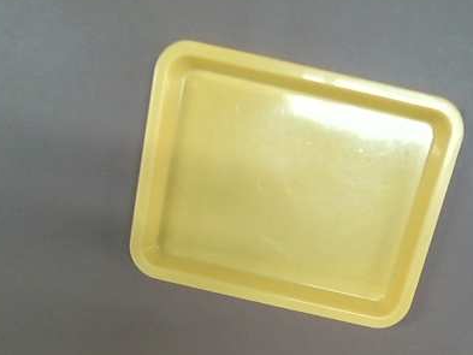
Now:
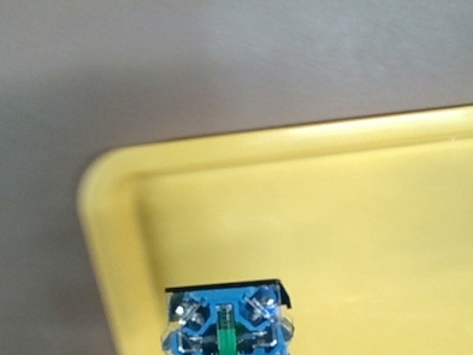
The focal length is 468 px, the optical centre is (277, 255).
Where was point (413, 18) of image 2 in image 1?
[370, 30]
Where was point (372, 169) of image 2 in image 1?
[325, 109]
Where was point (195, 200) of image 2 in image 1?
[219, 91]
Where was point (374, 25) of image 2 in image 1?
[348, 27]
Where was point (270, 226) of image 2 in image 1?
[255, 123]
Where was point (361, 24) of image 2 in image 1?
[341, 23]
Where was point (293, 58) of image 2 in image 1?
[299, 29]
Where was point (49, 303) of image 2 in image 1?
[112, 124]
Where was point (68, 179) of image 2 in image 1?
[154, 53]
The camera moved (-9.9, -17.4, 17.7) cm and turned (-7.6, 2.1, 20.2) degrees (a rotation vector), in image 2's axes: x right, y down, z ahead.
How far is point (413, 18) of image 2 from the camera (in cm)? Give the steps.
Same point in image 1: (370, 30)
Lens distortion: small
Without the rotation = (370, 30) rotated by (7.6, -2.1, -20.2) degrees = (258, -67)
Disparity in x = 258 - 413 = -155 px
Pixels from centre = 258 - 277 = -19 px
Depth = (focal length * move right - pixels from centre * move ahead) / disparity = (468 * (-9.9) - (-19) * 17.7) / (-155) = (-4633.2 - (-336.3)) / (-155) = -4296.9 / (-155) = 27.7 cm
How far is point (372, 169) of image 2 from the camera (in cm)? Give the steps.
Same point in image 1: (325, 109)
Lens distortion: small
Without the rotation = (325, 109) rotated by (7.6, -2.1, -20.2) degrees = (243, 34)
Disparity in y = 34 - 169 = -135 px
Pixels from centre = 34 - 255 = -221 px
Depth = (focal length * move down - pixels from centre * move ahead) / disparity = (468 * (-17.4) - (-221) * 17.7) / (-135) = (-8143.2 - (-3911.7)) / (-135) = -4231.5 / (-135) = 31.3 cm
